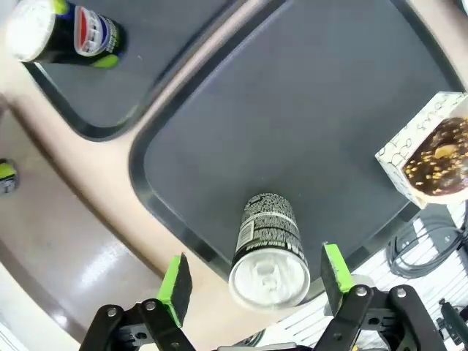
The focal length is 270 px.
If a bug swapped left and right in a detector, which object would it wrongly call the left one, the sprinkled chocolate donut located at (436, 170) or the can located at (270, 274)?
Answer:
the sprinkled chocolate donut
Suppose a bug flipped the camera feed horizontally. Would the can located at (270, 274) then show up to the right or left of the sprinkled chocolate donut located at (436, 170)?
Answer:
right
